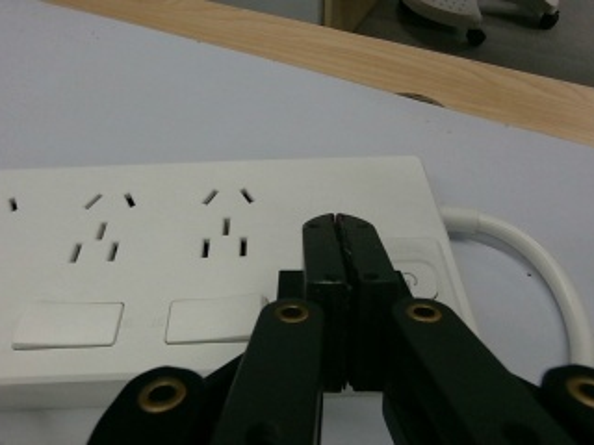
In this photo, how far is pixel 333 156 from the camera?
200mm

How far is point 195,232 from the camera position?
141 mm

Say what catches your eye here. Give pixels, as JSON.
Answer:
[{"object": "round switch", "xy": [413, 279]}]

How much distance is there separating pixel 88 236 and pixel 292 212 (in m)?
0.072

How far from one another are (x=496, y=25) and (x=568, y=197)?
1710 millimetres

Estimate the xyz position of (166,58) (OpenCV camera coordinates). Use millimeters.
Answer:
(-85, -107, 262)

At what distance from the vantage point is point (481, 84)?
276 mm

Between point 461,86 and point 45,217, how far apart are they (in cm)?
25.7

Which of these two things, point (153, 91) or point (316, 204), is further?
point (153, 91)

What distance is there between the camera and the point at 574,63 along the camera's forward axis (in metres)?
1.385

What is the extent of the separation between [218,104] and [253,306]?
0.477ft

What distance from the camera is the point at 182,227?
142mm

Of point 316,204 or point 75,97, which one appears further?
point 75,97

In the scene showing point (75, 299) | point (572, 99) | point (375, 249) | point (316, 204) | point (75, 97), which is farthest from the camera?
point (572, 99)

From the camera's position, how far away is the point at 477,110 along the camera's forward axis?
257 mm

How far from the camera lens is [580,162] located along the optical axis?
19.5cm

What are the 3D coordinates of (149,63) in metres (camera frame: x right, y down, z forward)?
(-0.094, -0.102, 0.258)

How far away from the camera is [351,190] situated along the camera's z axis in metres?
0.152
